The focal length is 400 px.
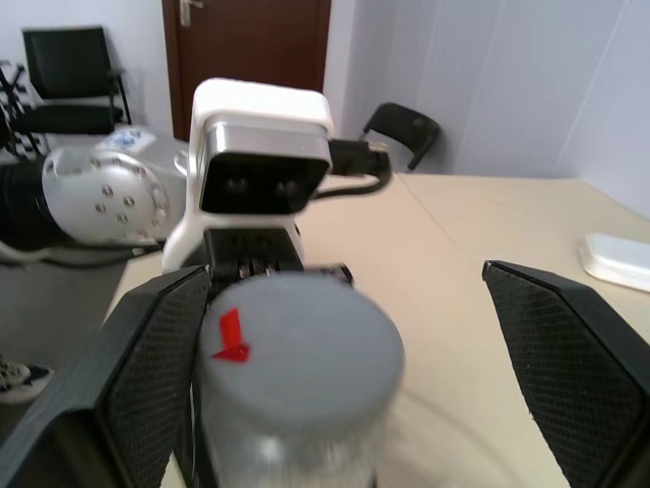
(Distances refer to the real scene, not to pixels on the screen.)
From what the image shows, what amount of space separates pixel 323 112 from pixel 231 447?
0.108 meters

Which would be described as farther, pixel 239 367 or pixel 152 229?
pixel 152 229

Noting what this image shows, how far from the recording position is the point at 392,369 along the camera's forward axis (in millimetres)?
89

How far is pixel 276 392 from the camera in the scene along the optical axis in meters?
0.079

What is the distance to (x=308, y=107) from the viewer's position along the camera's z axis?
0.140 meters

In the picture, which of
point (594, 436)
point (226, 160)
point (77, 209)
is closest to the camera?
point (594, 436)

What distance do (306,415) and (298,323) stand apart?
0.081 feet

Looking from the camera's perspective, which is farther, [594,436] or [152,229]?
[152,229]

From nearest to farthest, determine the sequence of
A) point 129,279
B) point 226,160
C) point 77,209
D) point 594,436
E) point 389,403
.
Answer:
point 594,436 < point 389,403 < point 226,160 < point 77,209 < point 129,279

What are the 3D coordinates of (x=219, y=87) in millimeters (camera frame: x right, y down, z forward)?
(-32, -49, 130)

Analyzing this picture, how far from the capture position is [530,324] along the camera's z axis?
0.082 m

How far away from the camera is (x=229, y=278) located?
0.472ft

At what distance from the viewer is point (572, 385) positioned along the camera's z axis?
0.069 m

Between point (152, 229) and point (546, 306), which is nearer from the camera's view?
point (546, 306)

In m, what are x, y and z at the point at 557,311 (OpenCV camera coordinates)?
(0.044, 0.014, 0.073)

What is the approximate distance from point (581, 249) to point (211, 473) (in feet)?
1.919

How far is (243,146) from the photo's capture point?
124mm

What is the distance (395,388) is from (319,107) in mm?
98

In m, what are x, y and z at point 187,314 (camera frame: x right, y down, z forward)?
(-0.028, 0.016, 0.085)

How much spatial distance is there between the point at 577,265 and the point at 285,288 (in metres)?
0.532

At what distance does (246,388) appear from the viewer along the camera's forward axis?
79 millimetres

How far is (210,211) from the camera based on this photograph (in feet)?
0.510
